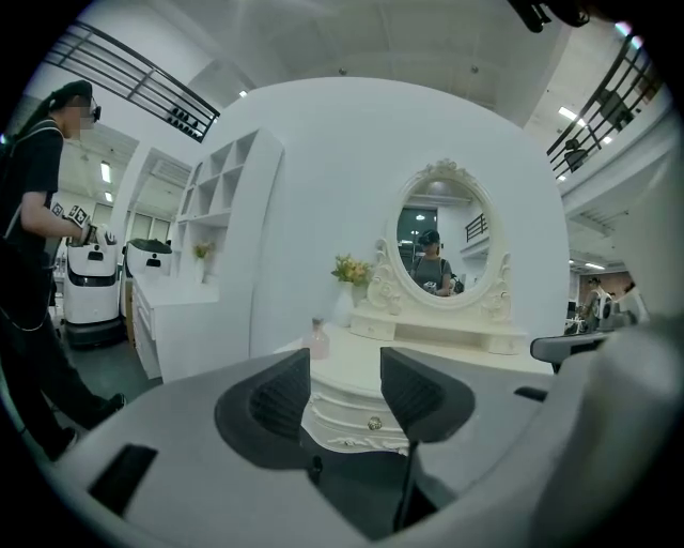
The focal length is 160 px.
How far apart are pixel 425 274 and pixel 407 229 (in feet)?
0.729

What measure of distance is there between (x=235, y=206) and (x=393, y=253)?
34.45 inches

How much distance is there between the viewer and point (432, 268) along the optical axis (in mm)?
665

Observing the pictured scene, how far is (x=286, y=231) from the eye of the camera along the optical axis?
0.921 meters

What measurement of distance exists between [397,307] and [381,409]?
413 mm

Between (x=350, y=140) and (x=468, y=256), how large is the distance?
94.8 cm

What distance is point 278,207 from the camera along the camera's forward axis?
3.145 ft

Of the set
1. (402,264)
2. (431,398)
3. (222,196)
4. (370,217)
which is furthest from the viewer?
(222,196)

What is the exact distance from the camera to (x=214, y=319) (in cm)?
71.1

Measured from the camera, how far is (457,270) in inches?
24.90

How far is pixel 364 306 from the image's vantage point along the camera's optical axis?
2.329ft

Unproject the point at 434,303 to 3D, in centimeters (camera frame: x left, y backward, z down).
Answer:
(-37.9, -62.0, 12.9)

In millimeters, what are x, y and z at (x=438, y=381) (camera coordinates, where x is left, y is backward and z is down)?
(-34, -47, 40)

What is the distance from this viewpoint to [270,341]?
90.2 cm

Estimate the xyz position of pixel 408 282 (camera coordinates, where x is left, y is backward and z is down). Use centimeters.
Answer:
(-27.4, -65.5, 4.0)

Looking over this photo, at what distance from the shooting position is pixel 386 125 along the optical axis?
778mm

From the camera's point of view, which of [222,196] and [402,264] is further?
[222,196]

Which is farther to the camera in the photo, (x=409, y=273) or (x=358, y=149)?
(x=358, y=149)

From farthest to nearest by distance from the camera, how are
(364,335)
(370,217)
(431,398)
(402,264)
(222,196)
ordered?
1. (222,196)
2. (370,217)
3. (402,264)
4. (364,335)
5. (431,398)

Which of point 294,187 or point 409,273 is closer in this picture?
point 409,273

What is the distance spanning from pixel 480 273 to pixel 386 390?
787 millimetres

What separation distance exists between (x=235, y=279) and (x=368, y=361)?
0.834 metres

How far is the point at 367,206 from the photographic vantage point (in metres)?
0.788
